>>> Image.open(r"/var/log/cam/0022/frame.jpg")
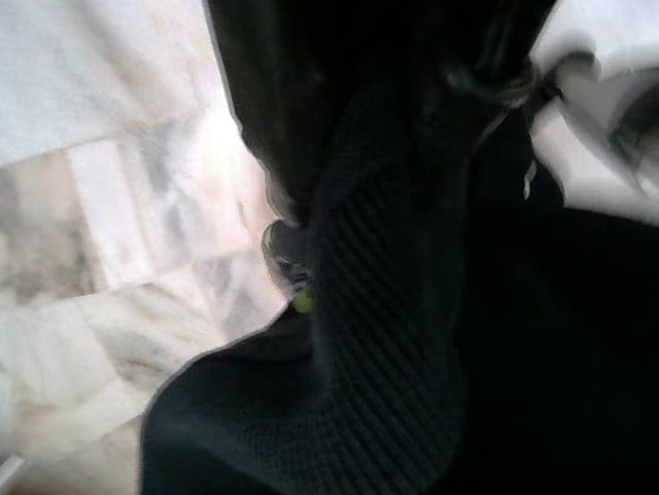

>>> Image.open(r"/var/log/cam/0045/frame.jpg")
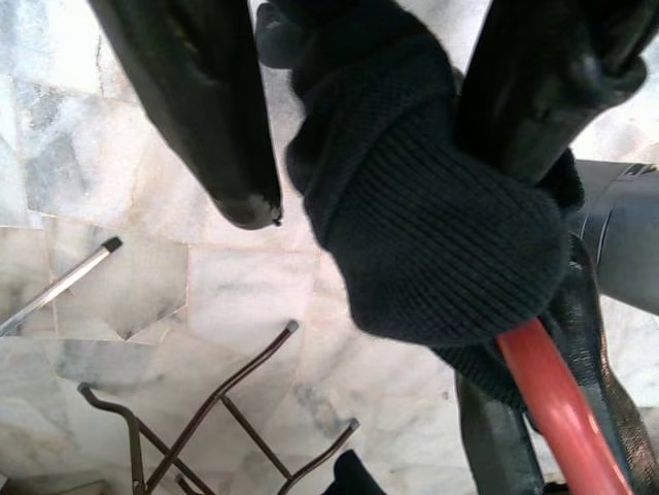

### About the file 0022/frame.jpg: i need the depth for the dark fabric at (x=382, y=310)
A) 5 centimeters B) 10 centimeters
A

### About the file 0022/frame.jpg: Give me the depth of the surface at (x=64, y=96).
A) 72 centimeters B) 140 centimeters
A

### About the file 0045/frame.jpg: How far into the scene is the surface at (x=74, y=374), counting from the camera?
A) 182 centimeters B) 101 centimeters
B

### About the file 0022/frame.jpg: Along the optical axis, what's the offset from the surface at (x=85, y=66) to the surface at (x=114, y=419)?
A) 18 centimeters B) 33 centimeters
B

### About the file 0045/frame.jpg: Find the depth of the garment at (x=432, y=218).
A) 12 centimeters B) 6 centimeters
B

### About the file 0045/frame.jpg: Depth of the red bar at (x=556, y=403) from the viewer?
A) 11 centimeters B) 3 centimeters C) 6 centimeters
C

